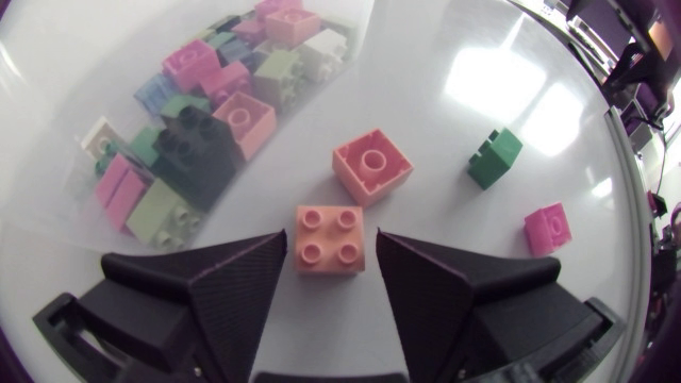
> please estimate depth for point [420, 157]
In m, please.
0.153 metres.
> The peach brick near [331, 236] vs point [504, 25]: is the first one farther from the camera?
No.
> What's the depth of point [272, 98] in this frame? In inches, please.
5.5 inches.
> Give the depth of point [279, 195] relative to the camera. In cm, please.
13.7 centimetres.
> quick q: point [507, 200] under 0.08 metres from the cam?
No.
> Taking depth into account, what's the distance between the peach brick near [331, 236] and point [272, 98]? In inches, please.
3.6 inches.
